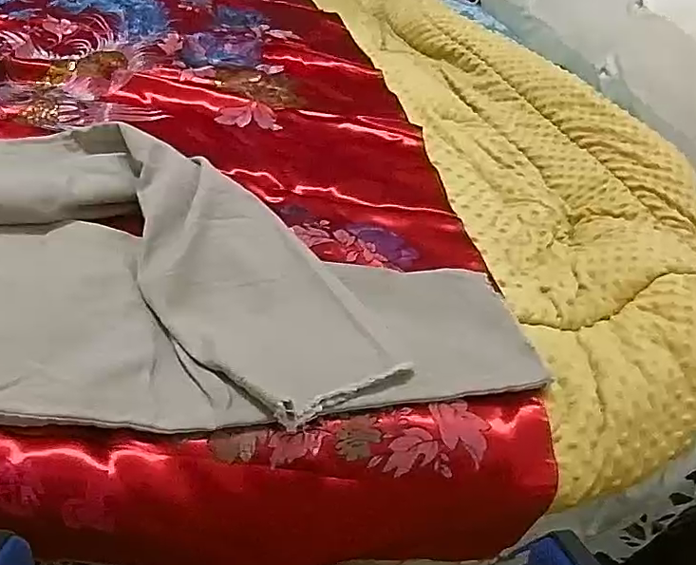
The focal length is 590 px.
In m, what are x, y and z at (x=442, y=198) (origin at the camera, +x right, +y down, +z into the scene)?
(0.116, -0.102, 0.697)

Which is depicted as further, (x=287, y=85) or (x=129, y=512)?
(x=287, y=85)

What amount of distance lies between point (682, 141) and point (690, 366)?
62.4 centimetres

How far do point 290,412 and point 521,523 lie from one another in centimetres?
22.6

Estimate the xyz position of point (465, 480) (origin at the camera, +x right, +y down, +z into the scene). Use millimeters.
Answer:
(89, 143, 405)

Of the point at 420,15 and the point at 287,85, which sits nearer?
the point at 287,85

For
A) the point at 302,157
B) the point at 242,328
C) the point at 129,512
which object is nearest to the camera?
the point at 129,512

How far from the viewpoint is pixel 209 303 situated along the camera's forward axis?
17.06 inches

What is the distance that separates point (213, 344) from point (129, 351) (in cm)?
6.0

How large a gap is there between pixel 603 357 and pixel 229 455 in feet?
1.215

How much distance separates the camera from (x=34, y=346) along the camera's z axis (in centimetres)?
35.0

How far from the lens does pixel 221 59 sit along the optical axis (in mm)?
884

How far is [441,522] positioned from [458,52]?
0.977 m

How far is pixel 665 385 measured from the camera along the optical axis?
0.491 metres

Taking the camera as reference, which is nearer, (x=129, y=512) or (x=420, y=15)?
(x=129, y=512)

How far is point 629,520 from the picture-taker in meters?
0.560

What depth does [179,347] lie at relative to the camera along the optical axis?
39.6 centimetres

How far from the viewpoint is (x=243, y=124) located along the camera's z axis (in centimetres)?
71.5

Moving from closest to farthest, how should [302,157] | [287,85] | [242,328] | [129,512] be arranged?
[129,512]
[242,328]
[302,157]
[287,85]

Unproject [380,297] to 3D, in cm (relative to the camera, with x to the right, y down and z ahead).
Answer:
(2.8, 1.3, 50.5)

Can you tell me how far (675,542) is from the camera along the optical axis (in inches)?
28.89

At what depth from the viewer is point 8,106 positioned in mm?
586

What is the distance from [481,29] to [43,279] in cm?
103.9
